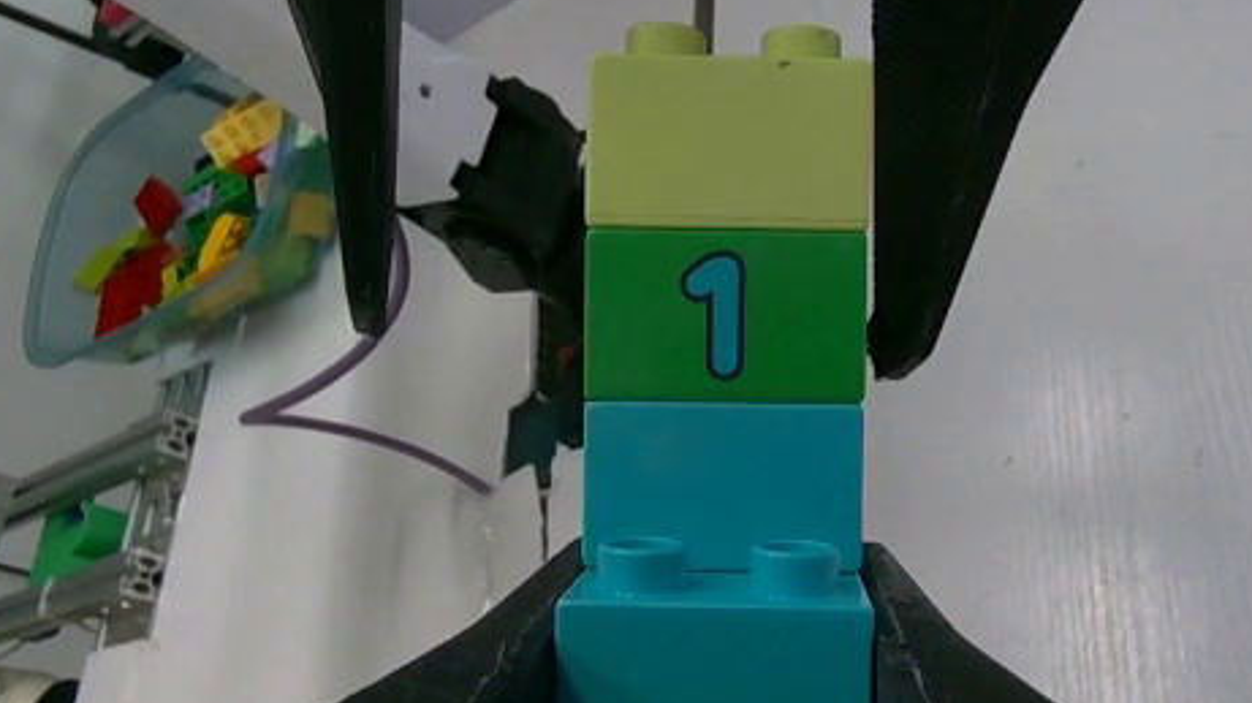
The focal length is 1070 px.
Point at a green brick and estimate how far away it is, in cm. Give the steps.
Location: (726, 313)
Opposite edges: (588, 315), (865, 318)
Size in the image = √((865 − 588)² + (318 − 315)²) = 277 px
Actual size ≈ 3.1 cm
Distance = focal length × actual size ÷ size in the image = 1070 × 3.1 ÷ 277 = 12.0 cm
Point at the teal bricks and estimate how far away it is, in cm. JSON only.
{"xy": [715, 601], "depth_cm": 11.0}
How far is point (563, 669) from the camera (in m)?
0.109
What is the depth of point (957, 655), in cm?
10.0
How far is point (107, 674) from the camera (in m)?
0.827
